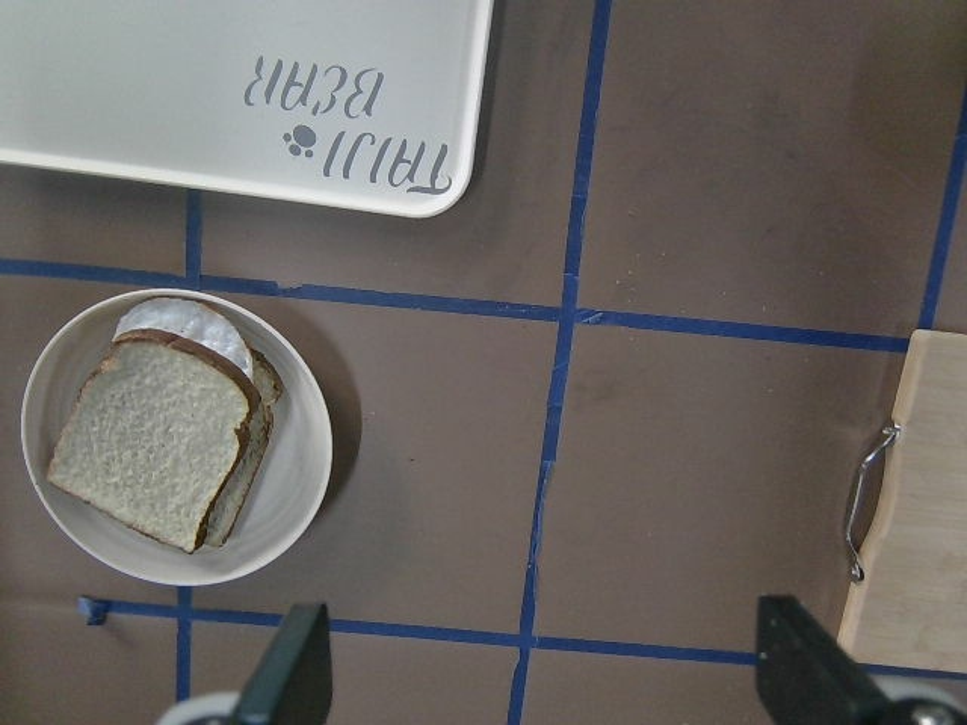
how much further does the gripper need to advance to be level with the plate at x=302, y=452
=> 30.5 cm
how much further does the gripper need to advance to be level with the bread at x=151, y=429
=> 27.0 cm
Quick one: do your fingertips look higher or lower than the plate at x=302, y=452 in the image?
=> lower
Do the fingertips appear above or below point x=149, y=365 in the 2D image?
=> below
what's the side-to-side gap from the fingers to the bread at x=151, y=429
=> left 21.8 cm
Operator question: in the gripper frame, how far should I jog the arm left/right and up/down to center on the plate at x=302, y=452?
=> left 13.5 cm, then down 3.6 cm
